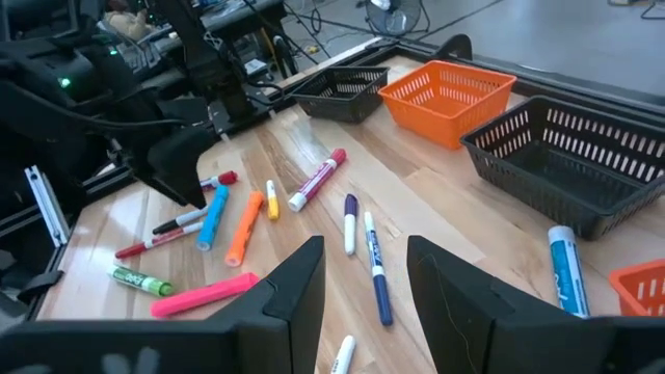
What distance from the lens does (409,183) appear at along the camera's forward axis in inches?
16.12

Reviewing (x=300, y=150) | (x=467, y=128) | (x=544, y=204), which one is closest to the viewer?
(x=544, y=204)

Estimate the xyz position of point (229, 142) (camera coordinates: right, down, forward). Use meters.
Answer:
(-0.205, -0.091, 0.666)

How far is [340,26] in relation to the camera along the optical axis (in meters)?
4.082

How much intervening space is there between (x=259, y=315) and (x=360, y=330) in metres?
0.250

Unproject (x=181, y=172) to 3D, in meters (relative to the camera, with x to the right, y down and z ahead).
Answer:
(-0.175, -0.019, 0.388)

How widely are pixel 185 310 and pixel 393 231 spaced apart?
23.9 cm

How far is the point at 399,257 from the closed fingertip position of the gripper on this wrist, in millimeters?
235

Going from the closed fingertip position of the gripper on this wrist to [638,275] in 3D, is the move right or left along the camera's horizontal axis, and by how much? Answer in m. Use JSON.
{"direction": "right", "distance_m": 0.172}

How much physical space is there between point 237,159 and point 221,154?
0.058 meters

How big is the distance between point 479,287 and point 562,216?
0.886 ft

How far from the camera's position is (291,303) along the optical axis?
64 millimetres

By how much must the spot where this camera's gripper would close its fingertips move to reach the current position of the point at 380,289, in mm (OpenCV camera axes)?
(32, 70, 190)

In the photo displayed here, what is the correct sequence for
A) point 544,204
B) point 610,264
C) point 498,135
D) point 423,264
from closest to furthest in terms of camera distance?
point 423,264, point 610,264, point 544,204, point 498,135

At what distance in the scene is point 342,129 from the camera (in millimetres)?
564

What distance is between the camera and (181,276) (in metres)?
0.409

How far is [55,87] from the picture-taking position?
0.272 metres

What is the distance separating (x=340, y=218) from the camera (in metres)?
0.400

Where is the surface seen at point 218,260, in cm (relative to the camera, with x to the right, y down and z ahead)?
(-14.0, 8.6, 41.1)

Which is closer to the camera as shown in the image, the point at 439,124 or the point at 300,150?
the point at 439,124

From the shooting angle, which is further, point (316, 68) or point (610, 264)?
point (316, 68)

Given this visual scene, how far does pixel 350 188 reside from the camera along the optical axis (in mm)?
438

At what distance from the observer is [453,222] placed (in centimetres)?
34.4

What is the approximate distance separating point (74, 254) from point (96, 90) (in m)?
0.345

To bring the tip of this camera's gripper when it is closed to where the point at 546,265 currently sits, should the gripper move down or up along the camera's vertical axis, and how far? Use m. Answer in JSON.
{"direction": "down", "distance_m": 0.045}

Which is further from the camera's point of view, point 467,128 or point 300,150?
point 300,150

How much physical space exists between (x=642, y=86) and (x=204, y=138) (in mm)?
2268
